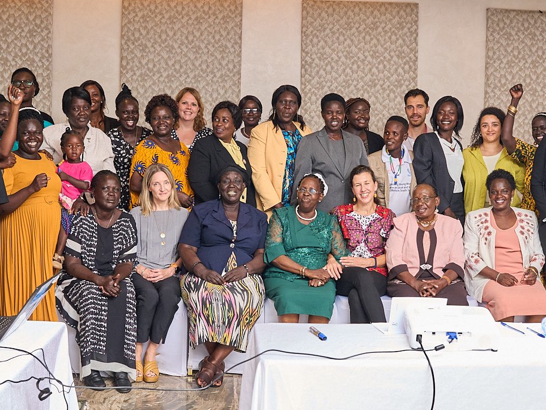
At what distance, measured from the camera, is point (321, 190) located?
4967 millimetres

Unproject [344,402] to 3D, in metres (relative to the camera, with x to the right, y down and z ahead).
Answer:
(0.24, 0.65, 2.58)

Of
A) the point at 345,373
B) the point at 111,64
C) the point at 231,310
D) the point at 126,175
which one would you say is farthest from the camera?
the point at 111,64

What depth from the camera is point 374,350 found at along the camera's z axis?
9.00 feet

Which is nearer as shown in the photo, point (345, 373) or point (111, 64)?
point (345, 373)

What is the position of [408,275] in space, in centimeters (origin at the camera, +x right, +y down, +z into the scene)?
(84, 43, 483)

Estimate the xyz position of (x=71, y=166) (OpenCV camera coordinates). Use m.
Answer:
(-1.34, -0.26, 5.17)

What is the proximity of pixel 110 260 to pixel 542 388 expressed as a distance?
9.44ft

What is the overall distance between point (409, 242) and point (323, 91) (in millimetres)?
3471

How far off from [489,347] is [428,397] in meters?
0.33

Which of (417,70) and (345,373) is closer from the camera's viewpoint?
(345,373)

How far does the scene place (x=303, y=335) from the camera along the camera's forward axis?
2920mm

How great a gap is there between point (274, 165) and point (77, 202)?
1.38 meters

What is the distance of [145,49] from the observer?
7.92 m

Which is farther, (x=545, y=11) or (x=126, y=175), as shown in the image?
(x=545, y=11)

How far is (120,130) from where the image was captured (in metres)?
5.88

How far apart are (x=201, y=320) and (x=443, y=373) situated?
7.59 ft

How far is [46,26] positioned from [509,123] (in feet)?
15.3

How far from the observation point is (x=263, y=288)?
4.86 m

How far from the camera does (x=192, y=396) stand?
4.49m

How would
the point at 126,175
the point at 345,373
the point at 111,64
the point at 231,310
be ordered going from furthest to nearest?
1. the point at 111,64
2. the point at 126,175
3. the point at 231,310
4. the point at 345,373

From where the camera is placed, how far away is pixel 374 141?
5981mm

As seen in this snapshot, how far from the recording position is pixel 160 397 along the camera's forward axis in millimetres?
4475
